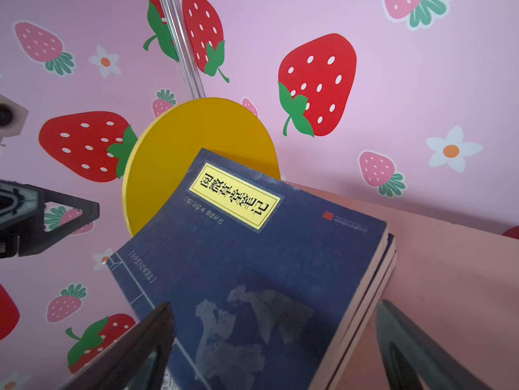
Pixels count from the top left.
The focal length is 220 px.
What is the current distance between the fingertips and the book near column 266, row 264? about 45 millimeters
